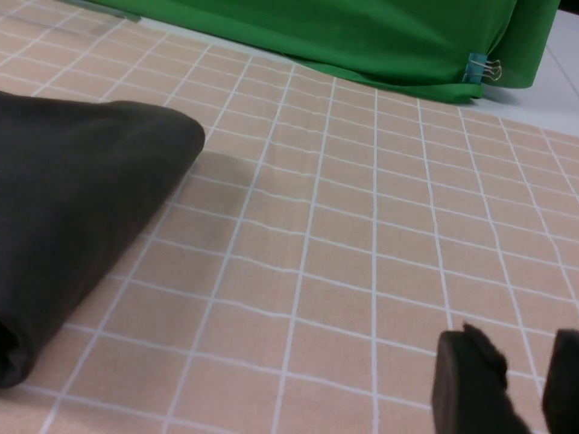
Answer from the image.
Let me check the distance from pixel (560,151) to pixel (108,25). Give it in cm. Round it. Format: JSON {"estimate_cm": 50}
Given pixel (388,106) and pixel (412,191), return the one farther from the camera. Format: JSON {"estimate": "pixel (388,106)"}
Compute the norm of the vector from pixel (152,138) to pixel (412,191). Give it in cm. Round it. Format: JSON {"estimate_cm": 22}
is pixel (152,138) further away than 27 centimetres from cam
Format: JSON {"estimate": true}
